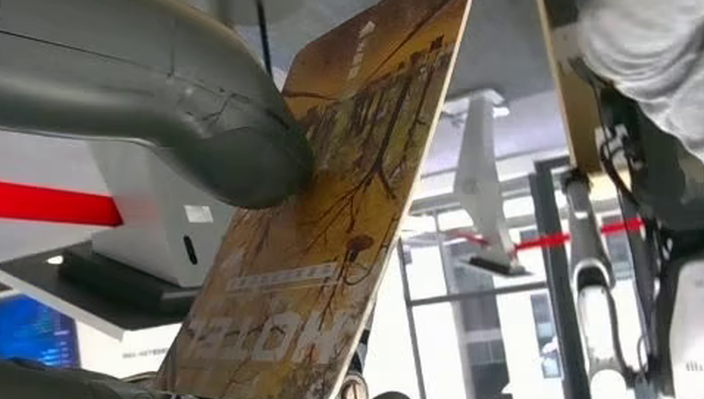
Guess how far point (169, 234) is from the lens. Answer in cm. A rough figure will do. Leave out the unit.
112

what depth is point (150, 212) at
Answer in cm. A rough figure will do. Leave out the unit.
113

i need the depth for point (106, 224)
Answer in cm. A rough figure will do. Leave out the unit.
115

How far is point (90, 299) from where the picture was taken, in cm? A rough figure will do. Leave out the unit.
102

